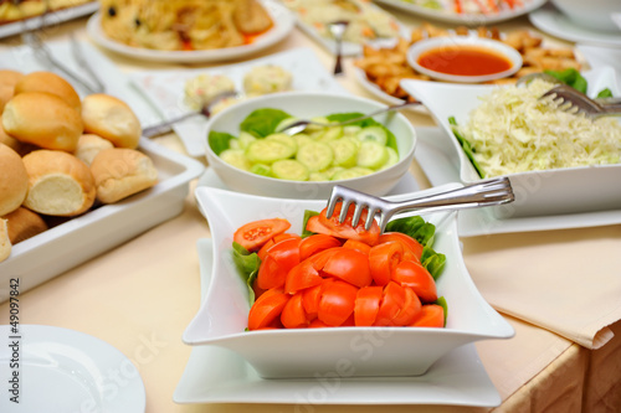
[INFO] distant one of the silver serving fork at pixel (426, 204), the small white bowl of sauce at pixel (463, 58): small white bowl of sauce
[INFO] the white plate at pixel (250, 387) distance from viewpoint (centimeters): 70.5
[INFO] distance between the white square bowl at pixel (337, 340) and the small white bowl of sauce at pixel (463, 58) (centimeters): 63.2
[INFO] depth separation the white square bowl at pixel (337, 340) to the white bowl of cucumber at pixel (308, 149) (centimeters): 24.7
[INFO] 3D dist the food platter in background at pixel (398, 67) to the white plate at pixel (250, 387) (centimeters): 58.4
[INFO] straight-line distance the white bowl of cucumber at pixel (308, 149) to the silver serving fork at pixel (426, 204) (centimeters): 18.4
